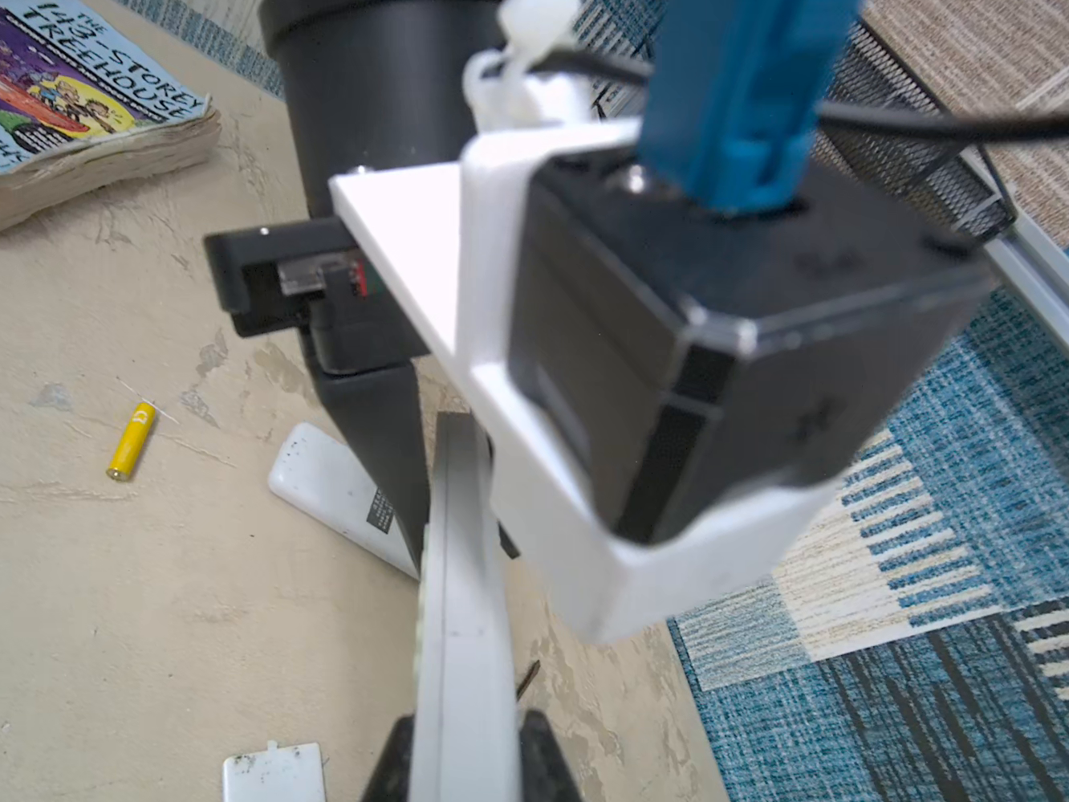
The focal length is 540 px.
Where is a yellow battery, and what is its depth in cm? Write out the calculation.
Location: (141, 422)
Opposite edges: (116, 479), (149, 403)
Apparent size = sqrt((149 - 116)^2 + (479 - 403)^2) = 83 px
Real size: about 4.3 cm
Distance from the camera = focal length * real size / apparent size = 540 * 4.3 / 83 = 28.0 cm
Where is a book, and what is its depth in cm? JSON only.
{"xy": [7, 104], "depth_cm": 30.9}
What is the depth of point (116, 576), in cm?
26.2
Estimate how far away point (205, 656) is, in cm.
27.0
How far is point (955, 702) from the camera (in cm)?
42.9
